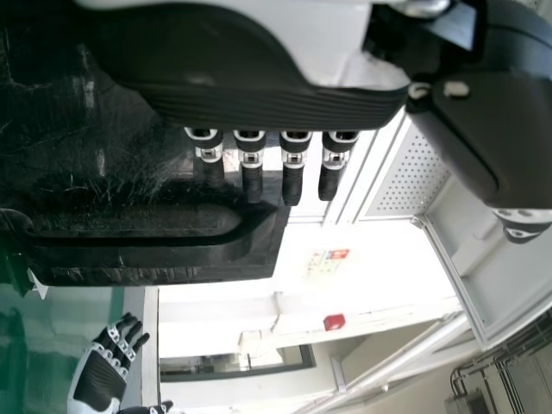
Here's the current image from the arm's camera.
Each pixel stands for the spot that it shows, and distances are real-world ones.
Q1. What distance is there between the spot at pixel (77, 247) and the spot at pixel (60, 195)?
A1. 0.041 m

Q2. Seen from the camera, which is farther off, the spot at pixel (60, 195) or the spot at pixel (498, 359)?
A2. the spot at pixel (498, 359)

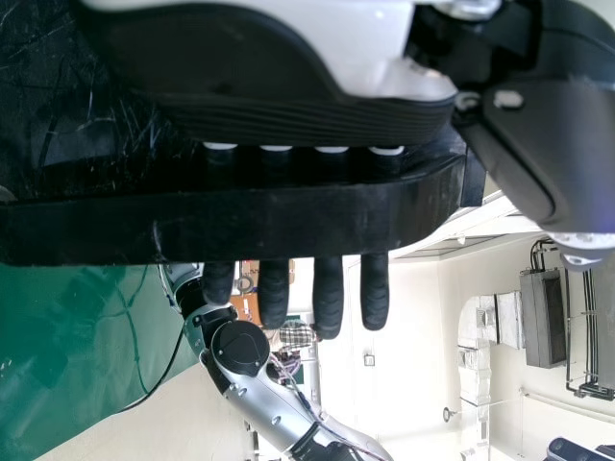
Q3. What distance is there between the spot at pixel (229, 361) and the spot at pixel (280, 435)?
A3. 0.102 m

